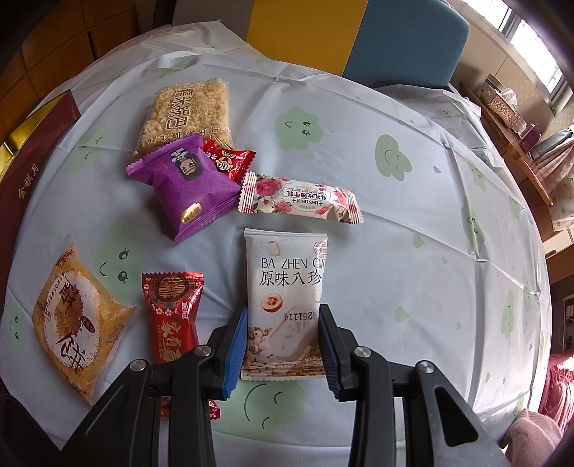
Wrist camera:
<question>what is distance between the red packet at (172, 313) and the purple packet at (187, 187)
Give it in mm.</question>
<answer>69 mm.</answer>
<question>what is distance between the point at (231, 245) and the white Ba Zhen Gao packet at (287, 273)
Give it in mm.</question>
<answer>39 mm.</answer>
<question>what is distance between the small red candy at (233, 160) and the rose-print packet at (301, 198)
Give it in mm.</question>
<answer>54 mm.</answer>
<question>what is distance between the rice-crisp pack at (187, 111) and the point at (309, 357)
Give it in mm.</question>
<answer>200 mm.</answer>
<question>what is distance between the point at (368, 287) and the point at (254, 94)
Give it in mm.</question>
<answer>217 mm.</answer>
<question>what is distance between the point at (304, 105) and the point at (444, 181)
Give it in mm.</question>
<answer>177 mm.</answer>
